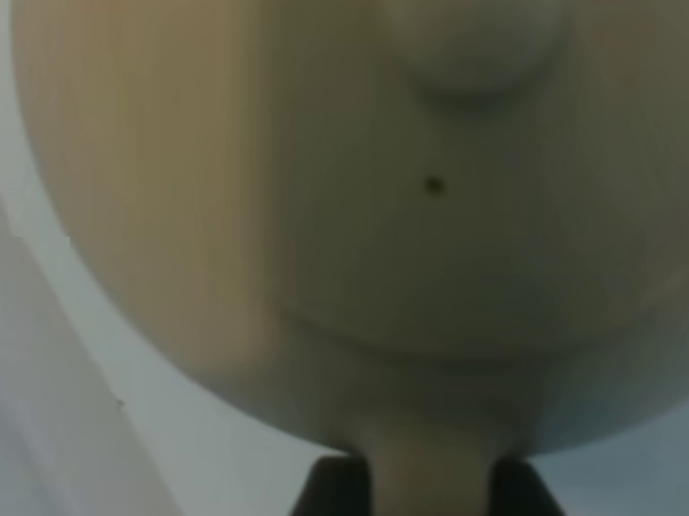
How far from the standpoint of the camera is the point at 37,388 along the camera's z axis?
32.8 cm

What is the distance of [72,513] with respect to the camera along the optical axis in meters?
0.339

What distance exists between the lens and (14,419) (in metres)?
0.327

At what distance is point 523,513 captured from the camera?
0.106 m

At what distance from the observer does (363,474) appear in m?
0.118

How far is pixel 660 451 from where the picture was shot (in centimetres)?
25.1

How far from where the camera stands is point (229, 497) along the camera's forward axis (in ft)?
1.088
